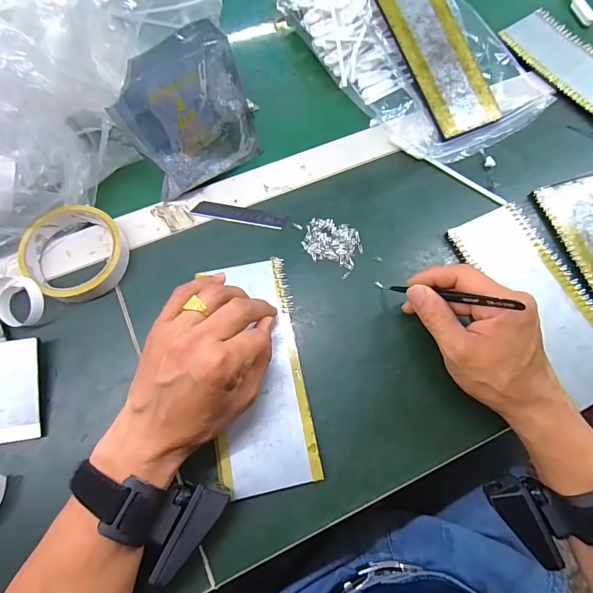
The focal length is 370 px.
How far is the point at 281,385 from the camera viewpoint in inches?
12.76

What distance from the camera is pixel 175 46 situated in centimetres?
30.4

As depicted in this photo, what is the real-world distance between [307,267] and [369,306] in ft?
0.233

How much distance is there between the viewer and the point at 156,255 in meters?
0.364

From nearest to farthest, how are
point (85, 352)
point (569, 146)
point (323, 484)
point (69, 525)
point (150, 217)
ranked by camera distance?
point (69, 525) < point (323, 484) < point (85, 352) < point (150, 217) < point (569, 146)

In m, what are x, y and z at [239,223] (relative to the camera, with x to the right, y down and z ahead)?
(-0.058, -0.075, 0.375)

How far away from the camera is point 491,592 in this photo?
1.277ft

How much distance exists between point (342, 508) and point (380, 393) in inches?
3.86

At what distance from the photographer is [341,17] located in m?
0.427

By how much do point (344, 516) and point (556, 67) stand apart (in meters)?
0.556

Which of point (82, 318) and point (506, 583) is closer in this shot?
point (82, 318)

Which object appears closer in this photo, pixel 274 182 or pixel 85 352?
pixel 85 352

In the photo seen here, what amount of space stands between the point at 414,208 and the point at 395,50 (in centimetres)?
19.8

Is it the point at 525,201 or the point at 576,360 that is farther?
the point at 525,201

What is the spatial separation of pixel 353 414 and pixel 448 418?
0.275ft

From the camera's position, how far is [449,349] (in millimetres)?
284

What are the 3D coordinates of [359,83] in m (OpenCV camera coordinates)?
(0.076, -0.256, 0.440)

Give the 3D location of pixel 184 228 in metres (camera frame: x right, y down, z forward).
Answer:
(-0.114, -0.069, 0.374)

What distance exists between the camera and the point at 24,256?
33.5cm

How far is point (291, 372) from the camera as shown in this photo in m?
0.328

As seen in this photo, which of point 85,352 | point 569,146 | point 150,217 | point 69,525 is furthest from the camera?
point 569,146

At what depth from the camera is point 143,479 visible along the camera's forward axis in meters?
0.245

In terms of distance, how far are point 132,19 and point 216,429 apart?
0.991 ft
